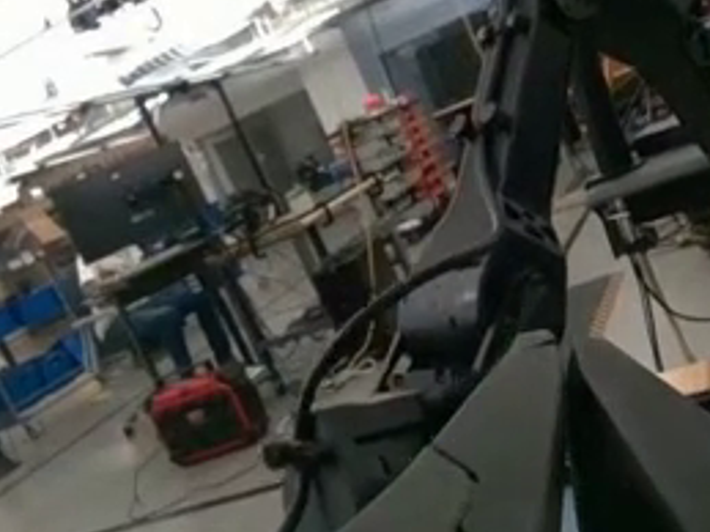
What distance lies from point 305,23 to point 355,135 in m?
0.697

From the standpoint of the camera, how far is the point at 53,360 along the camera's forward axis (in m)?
5.070

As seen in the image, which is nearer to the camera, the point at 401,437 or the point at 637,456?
the point at 637,456

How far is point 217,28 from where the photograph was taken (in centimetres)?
495.0

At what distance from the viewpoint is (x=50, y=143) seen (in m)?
5.073

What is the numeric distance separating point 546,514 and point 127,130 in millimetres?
5259

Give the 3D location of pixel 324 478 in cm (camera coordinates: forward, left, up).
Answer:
(40.1, 1.1, -9.3)

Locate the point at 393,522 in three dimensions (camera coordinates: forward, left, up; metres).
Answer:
(0.062, -0.003, -0.018)

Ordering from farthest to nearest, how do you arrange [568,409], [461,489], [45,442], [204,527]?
[45,442]
[204,527]
[568,409]
[461,489]

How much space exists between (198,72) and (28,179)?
1.048m

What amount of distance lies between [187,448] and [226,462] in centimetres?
36.4

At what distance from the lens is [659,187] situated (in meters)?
1.118

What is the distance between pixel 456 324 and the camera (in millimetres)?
430

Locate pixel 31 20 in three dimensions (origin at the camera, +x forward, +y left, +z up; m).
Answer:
(4.787, 1.643, 1.272)

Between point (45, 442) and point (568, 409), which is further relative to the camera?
point (45, 442)

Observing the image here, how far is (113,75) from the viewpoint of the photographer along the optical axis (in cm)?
493.6

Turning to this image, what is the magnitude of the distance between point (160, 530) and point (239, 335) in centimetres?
114.1

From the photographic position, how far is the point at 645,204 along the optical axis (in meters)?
1.138

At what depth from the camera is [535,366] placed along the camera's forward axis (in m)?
0.093

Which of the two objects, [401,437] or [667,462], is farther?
[401,437]

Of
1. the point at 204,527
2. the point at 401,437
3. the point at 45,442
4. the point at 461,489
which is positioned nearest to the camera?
the point at 461,489

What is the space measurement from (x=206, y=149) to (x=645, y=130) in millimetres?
3971

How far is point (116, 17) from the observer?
191.89 inches
